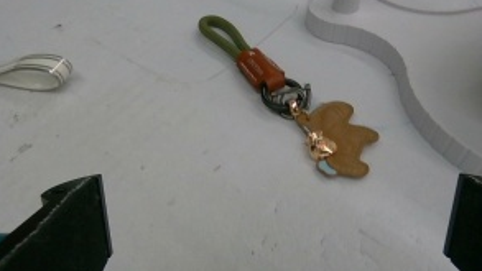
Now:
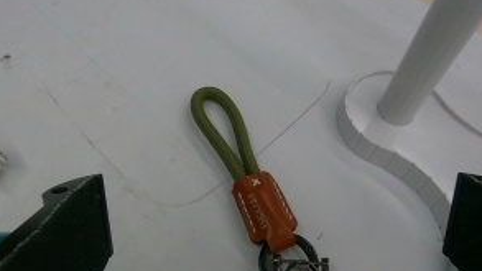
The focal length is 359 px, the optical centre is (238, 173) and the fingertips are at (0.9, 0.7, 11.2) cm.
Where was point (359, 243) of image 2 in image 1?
[332, 82]
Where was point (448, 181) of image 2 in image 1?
[388, 35]
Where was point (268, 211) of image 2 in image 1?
[263, 66]
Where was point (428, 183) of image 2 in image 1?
[374, 38]
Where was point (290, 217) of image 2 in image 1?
[279, 69]
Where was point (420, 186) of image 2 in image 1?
[370, 46]
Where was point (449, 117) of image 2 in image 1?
[384, 4]
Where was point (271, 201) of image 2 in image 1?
[264, 61]
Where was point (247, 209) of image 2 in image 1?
[248, 68]
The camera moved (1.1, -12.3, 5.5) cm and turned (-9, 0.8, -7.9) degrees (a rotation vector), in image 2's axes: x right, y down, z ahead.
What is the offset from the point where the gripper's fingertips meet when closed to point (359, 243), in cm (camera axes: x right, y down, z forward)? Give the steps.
Same point in image 1: (332, 82)
Lens distortion: small
With the camera's turn undone = (332, 82) rotated by (9, -0.8, 7.9) degrees = (348, 34)
Shift in y = 34 - 243 = -209 px
Pixels from centre = 34 - 173 = -139 px
Depth = (focal length * move down - pixels from centre * move ahead) / shift = (359 * (-12.3) - (-139) * 5.5) / (-209) = (-4415.7 - (-764.5)) / (-209) = -3651.2 / (-209) = 17.5 cm
Right of the camera = (x - centre x) * depth / focal length = (359 - 238) * 17.5 / 359 = 5.9 cm
Down from the camera = (y - centre y) * depth / focal length = (243 - 173) * 17.5 / 359 = 3.4 cm
From the fingertips = (right, down, depth) - fingertips = (5.9, 3.4, 17.5) - (0.9, 0.7, 11.2) = (5.0, 2.7, 6.3) cm
Between the fingers? no
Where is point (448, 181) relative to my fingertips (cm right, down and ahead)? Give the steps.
Same point in image 1: (388, 35)
Lens distortion: small
With the camera's turn undone = (388, 35) rotated by (9, -0.8, 7.9) degrees = (415, -9)
Shift in y = -9 - 181 = -190 px
Pixels from centre = -9 - 173 = -182 px
Depth = (focal length * move down - pixels from centre * move ahead) / shift = (359 * (-12.3) - (-182) * 5.5) / (-190) = (-4415.7 - (-1001)) / (-190) = -3414.7 / (-190) = 18.0 cm
Right of the camera = (x - centre x) * depth / focal length = (448 - 238) * 18.0 / 359 = 10.5 cm
Down from the camera = (y - centre y) * depth / focal length = (181 - 173) * 18.0 / 359 = 0.4 cm
From the fingertips = (right, down, depth) - fingertips = (10.5, 0.4, 18.0) - (0.9, 0.7, 11.2) = (9.6, -0.3, 6.8) cm
Between the fingers? no
